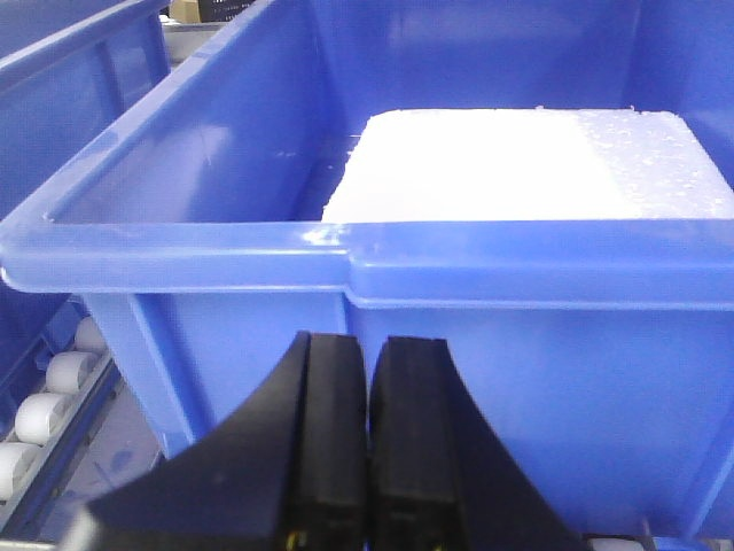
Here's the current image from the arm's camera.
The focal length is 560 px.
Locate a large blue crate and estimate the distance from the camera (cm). (x=344, y=264), 15.6cm
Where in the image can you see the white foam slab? (x=528, y=167)
